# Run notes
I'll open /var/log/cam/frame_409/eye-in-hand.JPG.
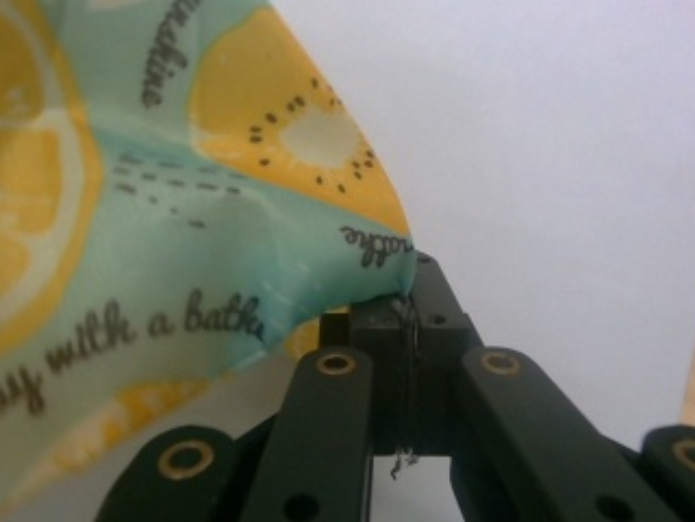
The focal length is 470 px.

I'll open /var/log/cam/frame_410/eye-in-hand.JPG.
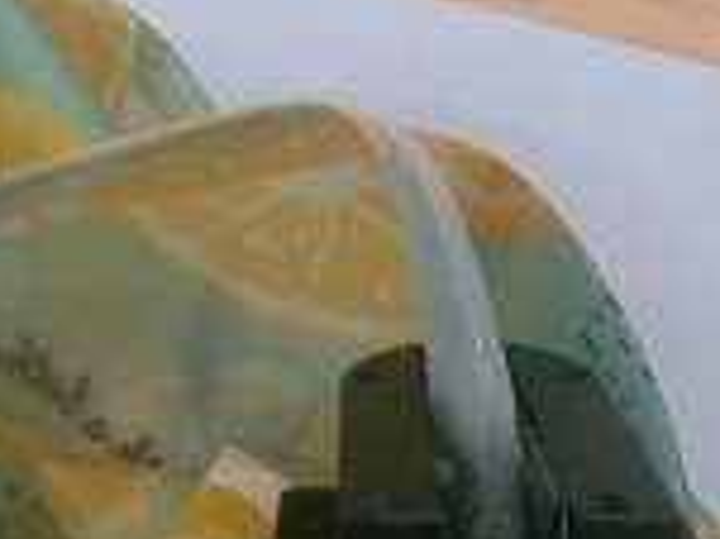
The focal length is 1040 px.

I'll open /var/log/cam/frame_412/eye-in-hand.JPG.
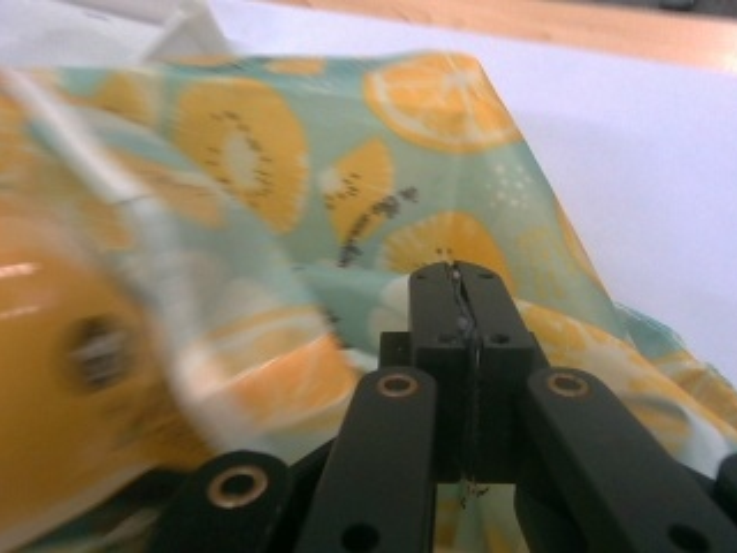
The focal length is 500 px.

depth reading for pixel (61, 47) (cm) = 39
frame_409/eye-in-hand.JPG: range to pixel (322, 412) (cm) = 6
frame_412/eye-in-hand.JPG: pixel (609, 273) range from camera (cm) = 18
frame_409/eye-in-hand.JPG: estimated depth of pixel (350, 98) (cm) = 19
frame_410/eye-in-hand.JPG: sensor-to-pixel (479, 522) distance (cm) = 9
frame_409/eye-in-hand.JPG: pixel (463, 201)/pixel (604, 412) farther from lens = pixel (463, 201)
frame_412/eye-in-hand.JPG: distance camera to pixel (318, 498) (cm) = 5
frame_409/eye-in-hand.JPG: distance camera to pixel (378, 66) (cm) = 19
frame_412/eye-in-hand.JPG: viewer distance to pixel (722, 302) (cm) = 16
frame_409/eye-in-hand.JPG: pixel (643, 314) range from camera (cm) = 16
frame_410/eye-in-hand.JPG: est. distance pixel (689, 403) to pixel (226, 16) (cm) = 18
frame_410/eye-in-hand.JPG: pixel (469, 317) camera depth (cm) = 10
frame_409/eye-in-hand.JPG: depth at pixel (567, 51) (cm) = 20
